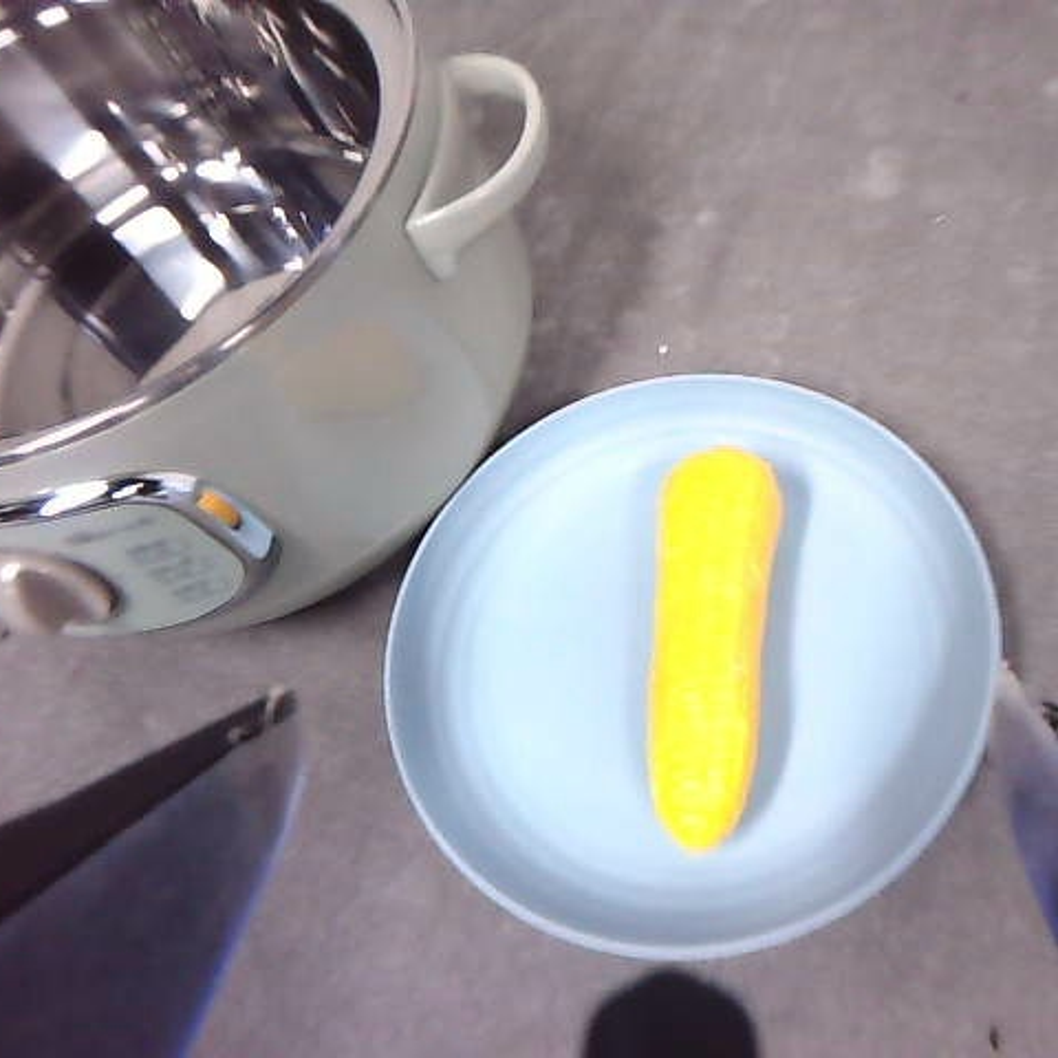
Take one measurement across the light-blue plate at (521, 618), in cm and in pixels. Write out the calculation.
Physical size: about 19.8 cm
Edges: (636, 956), (743, 377)
Apparent size = sqrt((743 - 636)^2 + (956 - 377)^2) = 589 px
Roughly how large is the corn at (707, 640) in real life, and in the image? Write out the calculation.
Physical size: about 12.9 cm
Edges: (686, 846), (727, 447)
Apparent size = sqrt((727 - 686)^2 + (846 - 447)^2) = 401 px
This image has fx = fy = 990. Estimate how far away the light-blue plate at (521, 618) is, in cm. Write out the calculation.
Depth = focal length * physical size / apparent size = 990 * 19.8 / 589 = 33.3 cm
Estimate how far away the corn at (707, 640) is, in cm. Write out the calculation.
Depth = focal length * physical size / apparent size = 990 * 12.9 / 401 = 31.8 cm
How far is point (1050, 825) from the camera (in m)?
0.102
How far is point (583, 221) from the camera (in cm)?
44.8
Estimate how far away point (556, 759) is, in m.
0.330
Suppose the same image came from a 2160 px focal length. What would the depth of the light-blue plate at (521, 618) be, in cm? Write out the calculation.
Depth = focal length * physical size / apparent size = 2160 * 19.8 / 589 = 72.6 cm
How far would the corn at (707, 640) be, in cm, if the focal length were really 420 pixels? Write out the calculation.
Depth = focal length * physical size / apparent size = 420 * 12.9 / 401 = 13.5 cm
